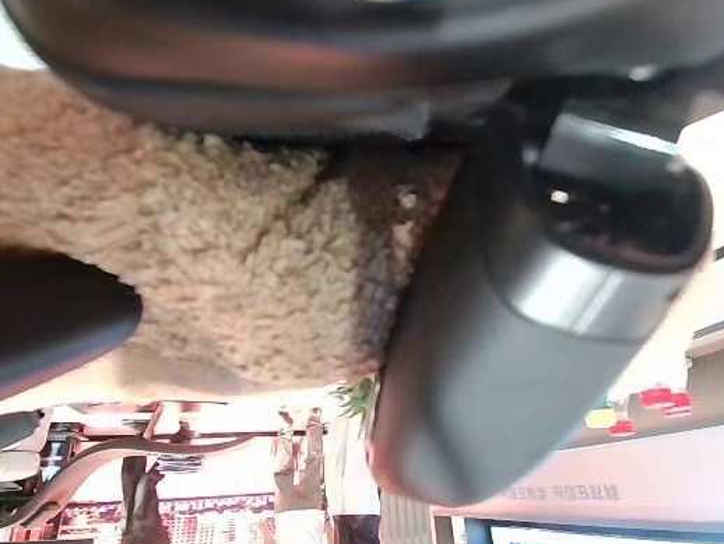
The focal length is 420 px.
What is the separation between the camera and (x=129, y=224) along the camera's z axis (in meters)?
0.077

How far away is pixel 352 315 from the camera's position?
73 mm

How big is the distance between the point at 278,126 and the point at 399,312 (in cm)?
3.6

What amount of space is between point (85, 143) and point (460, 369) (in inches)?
3.04

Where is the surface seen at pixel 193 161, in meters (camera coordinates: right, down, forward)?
(-0.029, -0.019, 0.074)

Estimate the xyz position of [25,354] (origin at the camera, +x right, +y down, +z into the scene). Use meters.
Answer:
(-0.054, 0.013, 0.070)

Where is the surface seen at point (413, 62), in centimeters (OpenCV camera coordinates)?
(0.7, -2.7, 5.4)

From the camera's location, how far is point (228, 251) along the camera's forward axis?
0.073m

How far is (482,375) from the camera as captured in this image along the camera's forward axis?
0.221 feet

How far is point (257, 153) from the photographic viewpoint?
0.072 metres

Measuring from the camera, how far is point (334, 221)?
72mm

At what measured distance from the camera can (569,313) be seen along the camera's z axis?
59mm

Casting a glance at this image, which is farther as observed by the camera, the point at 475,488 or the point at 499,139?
the point at 475,488

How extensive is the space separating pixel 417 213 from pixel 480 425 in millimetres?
38

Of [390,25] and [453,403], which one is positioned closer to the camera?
[390,25]

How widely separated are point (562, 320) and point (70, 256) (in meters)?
0.086

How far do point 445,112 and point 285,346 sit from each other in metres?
0.046

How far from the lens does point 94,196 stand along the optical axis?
0.078m

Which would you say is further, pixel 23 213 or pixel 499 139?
pixel 23 213

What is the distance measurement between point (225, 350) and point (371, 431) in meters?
0.037

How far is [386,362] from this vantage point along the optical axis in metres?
0.076
